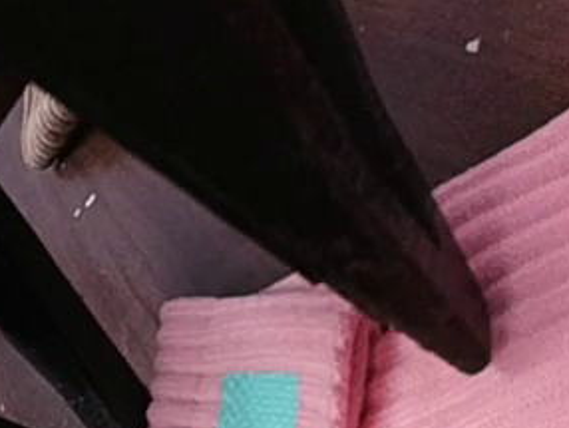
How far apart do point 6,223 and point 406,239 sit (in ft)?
0.274

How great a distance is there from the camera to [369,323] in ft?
0.325

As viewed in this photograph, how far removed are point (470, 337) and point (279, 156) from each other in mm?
35

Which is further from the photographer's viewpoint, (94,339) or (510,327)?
(94,339)

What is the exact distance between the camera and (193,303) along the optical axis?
120 mm

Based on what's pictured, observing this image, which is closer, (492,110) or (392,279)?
(392,279)

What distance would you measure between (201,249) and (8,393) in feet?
0.298

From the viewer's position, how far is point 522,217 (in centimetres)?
9.1

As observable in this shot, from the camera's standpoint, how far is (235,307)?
0.113 m

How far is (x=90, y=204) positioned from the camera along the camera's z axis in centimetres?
19.2

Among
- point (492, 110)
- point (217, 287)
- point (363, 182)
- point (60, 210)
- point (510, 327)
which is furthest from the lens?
point (60, 210)

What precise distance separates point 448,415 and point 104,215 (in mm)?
123

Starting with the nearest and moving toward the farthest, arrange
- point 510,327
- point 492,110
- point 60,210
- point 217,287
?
point 510,327 < point 492,110 < point 217,287 < point 60,210

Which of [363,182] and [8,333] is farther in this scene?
[8,333]

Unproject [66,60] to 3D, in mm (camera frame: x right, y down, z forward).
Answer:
(-16, -12, 49)

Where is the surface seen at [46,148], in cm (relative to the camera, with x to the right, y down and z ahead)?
(-7.6, -2.2, 20.9)

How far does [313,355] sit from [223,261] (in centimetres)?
4.6

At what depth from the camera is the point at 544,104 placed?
3.93 inches

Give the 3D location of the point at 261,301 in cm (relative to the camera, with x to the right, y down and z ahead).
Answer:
(-0.4, 1.4, 11.0)

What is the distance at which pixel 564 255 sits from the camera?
0.085 m

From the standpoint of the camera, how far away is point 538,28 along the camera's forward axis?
0.105m

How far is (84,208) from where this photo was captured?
0.635ft
